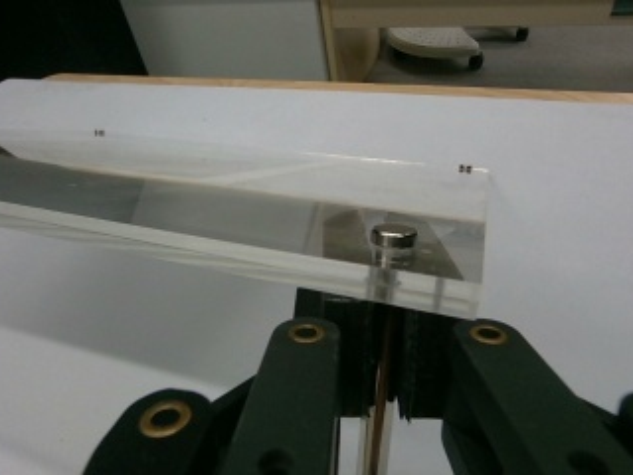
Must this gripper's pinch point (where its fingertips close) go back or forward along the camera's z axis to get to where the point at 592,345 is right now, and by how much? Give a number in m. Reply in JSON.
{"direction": "forward", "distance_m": 0.070}

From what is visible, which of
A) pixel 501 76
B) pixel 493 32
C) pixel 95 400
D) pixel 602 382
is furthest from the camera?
pixel 493 32

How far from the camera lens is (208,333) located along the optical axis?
218 millimetres

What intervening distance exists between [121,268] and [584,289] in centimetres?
25.4

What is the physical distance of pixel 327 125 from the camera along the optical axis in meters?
0.348

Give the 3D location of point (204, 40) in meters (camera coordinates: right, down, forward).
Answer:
(-0.352, -0.623, 1.370)

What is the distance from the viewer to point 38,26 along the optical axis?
1162 millimetres

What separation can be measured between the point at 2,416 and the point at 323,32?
1.347 metres

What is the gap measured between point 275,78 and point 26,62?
69.5cm

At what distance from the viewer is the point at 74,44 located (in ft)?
4.067

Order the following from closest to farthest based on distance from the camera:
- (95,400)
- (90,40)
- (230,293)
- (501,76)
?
(95,400), (230,293), (90,40), (501,76)

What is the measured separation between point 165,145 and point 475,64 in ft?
5.260

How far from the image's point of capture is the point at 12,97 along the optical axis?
495 millimetres

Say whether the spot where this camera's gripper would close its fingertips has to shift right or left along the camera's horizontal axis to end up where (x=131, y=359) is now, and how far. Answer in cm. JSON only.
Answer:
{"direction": "left", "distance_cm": 10.4}

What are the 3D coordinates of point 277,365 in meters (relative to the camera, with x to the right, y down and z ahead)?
(-0.006, 0.019, 0.065)

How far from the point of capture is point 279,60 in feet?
4.593

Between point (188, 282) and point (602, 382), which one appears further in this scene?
point (188, 282)

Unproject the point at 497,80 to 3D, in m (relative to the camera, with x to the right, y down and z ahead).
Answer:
(0.669, -0.581, 1.555)

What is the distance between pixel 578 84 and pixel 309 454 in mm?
1779

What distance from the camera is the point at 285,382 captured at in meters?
0.060

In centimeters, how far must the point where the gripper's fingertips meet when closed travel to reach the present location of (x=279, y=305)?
12.0

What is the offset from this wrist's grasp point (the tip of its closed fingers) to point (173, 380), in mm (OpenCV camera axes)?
(-80, 60, 90)

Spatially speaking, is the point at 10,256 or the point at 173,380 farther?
the point at 10,256

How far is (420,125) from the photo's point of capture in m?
0.329

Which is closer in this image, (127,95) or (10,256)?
(10,256)

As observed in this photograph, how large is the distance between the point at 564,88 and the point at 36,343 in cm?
168.7

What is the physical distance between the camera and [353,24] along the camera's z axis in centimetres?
132.2
